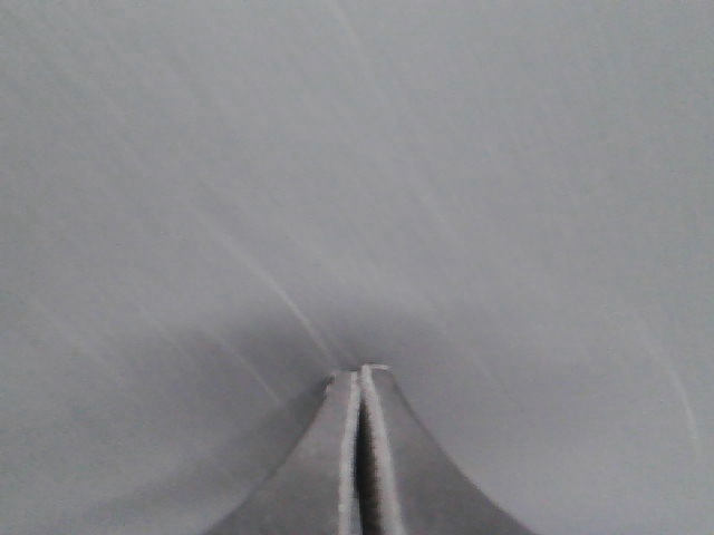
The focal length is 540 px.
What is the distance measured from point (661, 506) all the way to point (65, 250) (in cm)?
15.2

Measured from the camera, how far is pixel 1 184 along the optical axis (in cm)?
9.3

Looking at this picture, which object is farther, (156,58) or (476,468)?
(476,468)

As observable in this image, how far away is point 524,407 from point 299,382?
5.2 cm

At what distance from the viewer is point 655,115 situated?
4.37 inches

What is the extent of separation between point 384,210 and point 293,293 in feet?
0.08

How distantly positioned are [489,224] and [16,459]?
102 millimetres

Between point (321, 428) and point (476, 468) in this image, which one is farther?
point (476, 468)

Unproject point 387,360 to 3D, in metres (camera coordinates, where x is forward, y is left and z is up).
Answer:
(0.116, -0.006, -0.022)

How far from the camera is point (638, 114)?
11.0cm

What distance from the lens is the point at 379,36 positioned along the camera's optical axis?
9.7 centimetres

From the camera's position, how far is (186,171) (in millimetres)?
97

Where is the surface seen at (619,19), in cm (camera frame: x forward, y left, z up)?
(10.5, -4.9, 4.5)

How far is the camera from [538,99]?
0.347 feet

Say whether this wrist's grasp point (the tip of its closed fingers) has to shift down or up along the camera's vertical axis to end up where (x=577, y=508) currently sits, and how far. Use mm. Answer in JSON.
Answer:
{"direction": "down", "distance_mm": 31}

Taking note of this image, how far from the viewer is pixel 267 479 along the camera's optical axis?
0.07 meters

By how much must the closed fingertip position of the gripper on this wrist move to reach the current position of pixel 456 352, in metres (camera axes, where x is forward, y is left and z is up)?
(0.001, -0.020, 0.011)

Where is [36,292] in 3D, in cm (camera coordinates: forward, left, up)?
(9.8, 5.8, -0.6)

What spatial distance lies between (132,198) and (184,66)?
25 millimetres

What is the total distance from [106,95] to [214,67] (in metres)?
0.02

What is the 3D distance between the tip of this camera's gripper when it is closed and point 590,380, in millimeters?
53

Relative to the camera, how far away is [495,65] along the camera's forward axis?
0.10 m

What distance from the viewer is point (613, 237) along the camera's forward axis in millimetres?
117

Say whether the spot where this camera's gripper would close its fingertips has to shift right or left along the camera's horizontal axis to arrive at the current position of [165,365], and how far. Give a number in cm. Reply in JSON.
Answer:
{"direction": "left", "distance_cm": 3.8}
